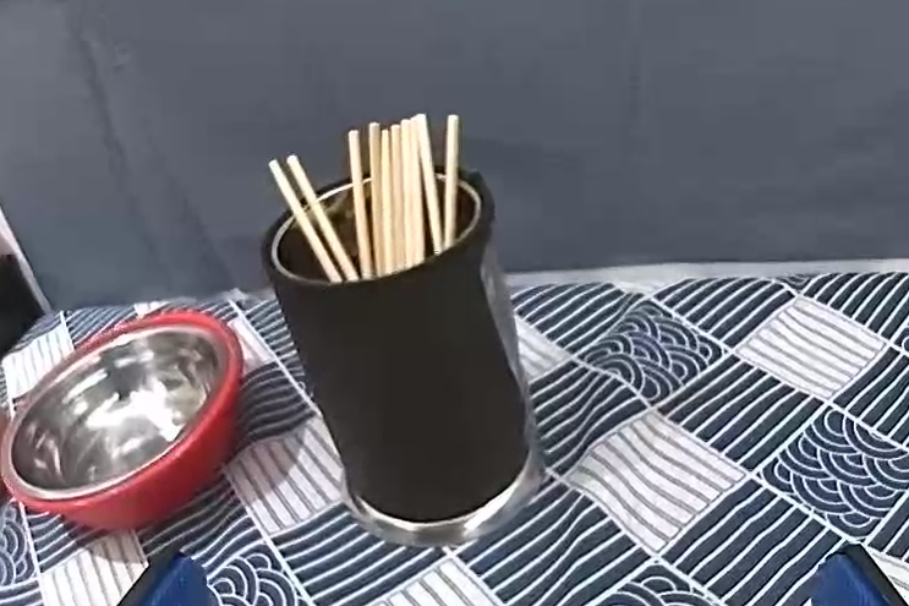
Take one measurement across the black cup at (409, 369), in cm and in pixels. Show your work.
Physical size: about 9.8 cm
Endpoints: (311, 392), (514, 346)
Size in the image = sqrt((514 - 311)^2 + (392 - 346)^2) = 208 px
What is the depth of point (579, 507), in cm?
38.9
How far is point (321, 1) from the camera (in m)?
0.439
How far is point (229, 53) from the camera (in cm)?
46.9
